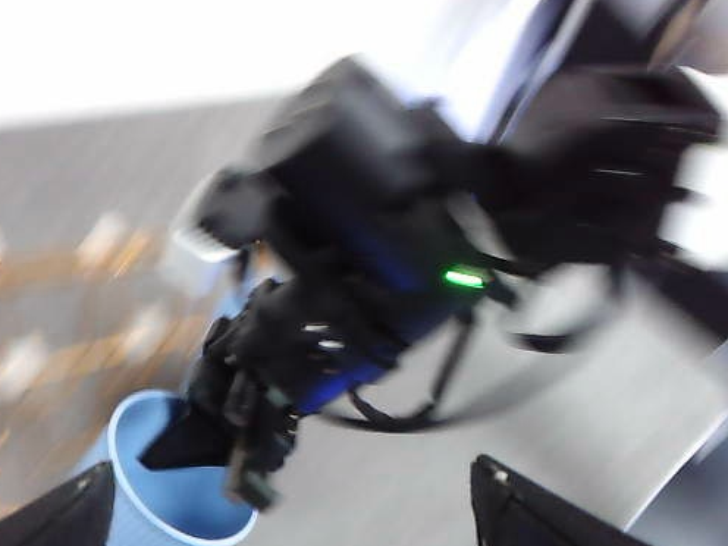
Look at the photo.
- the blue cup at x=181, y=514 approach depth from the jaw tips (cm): 22.5
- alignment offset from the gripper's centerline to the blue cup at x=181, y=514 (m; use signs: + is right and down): -0.068, 0.163
